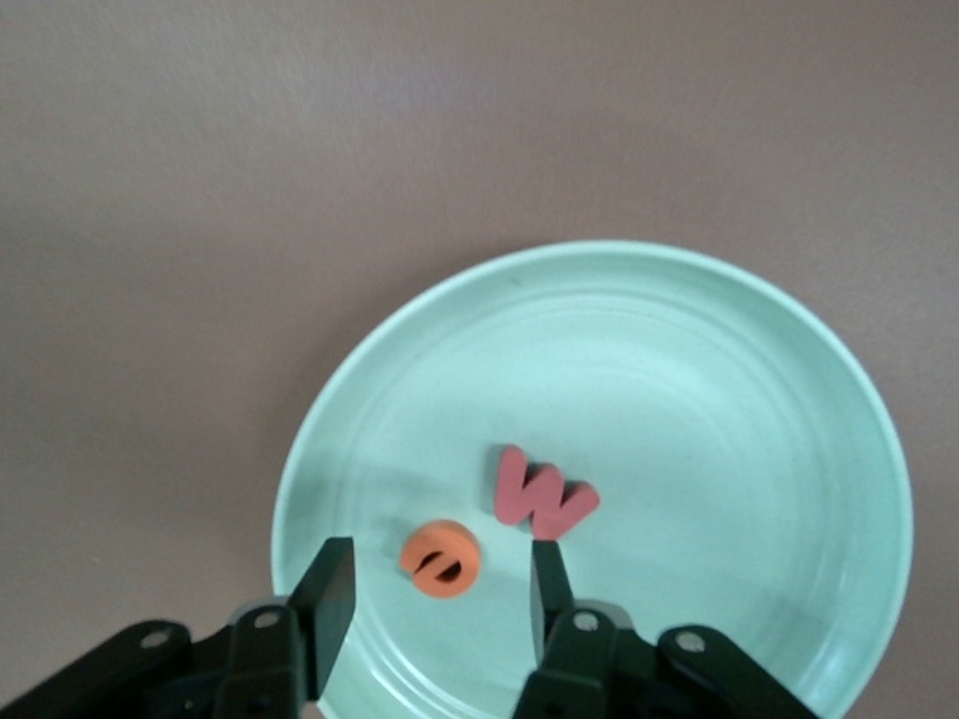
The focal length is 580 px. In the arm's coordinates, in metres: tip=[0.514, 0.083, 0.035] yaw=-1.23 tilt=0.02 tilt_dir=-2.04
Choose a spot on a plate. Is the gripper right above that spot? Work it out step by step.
Plate: pixel (719, 375)
Spot straight below the gripper: (448, 528)
Offset right in the image ~ 0.089 m
Offset up in the image ~ 0.050 m
Image right, in the arm's axes = (cos(yaw), sin(yaw)) = (cos(-1.23), sin(-1.23)) = (0.334, -0.942)
Image up, in the arm's axes = (-sin(yaw), cos(yaw)) = (0.942, 0.334)
Move = offset right * image right + offset up * image up = 0.089 * (0.334, -0.942) + 0.050 * (0.942, 0.334) = (0.077, -0.067) m
Target = tip + move = (0.514, 0.083) + (0.077, -0.067) = (0.591, 0.016) m
Distance to move = sqrt(0.077**2 + (-0.067)**2) = 0.102 m
Lined up (within 0.02 m)? 0.102 >= 0.02, so no
